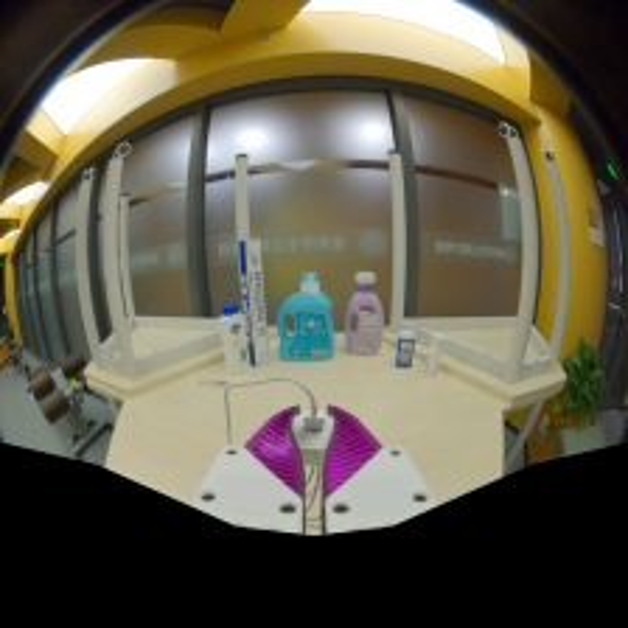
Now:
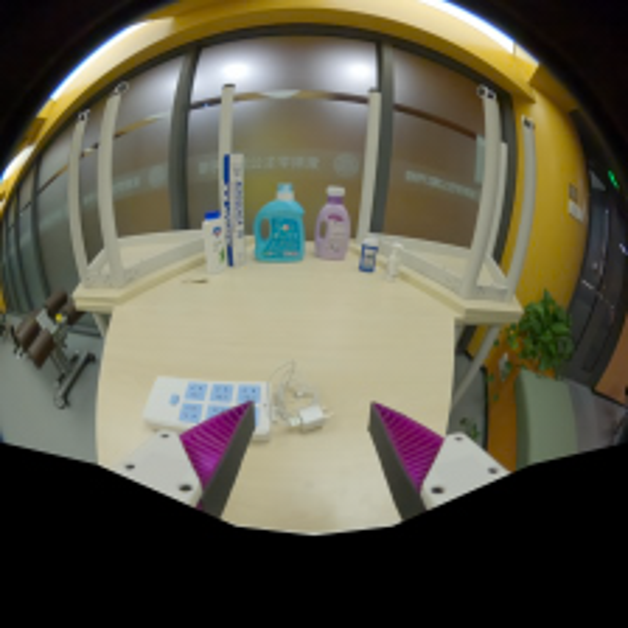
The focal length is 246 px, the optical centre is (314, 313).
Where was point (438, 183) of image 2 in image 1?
[469, 250]
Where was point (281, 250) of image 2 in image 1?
[309, 349]
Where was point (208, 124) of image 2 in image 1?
[226, 200]
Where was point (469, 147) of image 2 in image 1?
[493, 200]
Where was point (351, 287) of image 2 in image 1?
[389, 390]
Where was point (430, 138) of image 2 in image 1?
[455, 200]
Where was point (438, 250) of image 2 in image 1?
[476, 326]
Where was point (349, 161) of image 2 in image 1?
[375, 238]
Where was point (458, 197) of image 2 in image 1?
[490, 261]
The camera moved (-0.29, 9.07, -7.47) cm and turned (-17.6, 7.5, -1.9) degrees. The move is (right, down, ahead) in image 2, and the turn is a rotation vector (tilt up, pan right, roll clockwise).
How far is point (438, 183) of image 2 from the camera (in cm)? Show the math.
Match in image 1: (469, 250)
Lens distortion: too large to triangulate
Estimated depth ~ 103.4 cm
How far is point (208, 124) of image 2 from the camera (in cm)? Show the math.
Match in image 1: (226, 200)
Lens distortion: too large to triangulate
Estimated depth ~ 83.4 cm
